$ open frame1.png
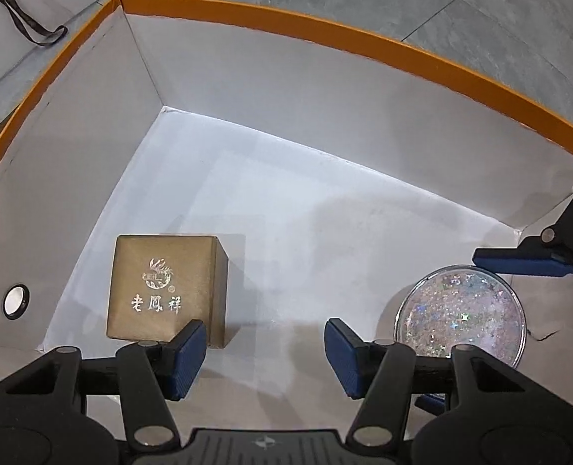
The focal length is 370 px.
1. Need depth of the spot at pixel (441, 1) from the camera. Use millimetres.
906
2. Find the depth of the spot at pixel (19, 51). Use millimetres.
820
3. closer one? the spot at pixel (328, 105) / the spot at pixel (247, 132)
spot at pixel (328, 105)
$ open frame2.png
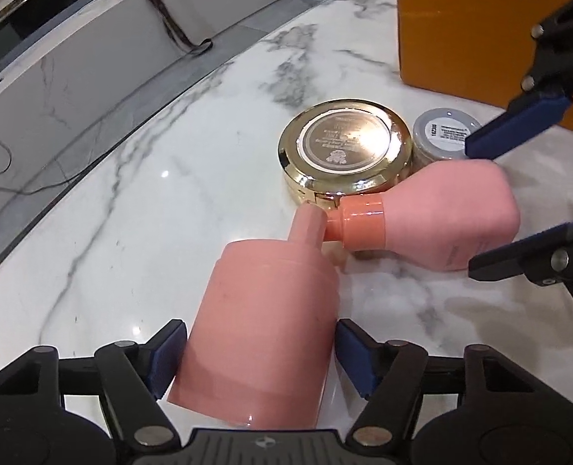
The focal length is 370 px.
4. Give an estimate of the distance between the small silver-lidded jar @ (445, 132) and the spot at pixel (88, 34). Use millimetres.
1106
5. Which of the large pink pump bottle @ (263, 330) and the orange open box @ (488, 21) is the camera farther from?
orange open box
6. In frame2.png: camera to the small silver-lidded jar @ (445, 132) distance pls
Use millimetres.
177
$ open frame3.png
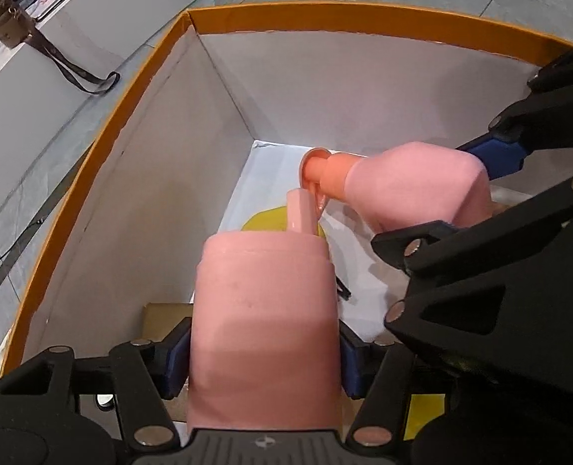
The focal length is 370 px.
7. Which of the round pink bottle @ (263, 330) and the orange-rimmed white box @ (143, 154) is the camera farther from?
orange-rimmed white box
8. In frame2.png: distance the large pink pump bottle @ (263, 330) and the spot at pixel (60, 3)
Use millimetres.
1470
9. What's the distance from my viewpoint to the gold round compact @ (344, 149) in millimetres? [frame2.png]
191
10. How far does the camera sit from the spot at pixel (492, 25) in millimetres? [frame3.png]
110
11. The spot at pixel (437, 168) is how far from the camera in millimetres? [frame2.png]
156
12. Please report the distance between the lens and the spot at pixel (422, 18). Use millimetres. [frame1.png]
870
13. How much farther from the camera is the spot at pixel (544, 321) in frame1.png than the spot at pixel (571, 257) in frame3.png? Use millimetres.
119
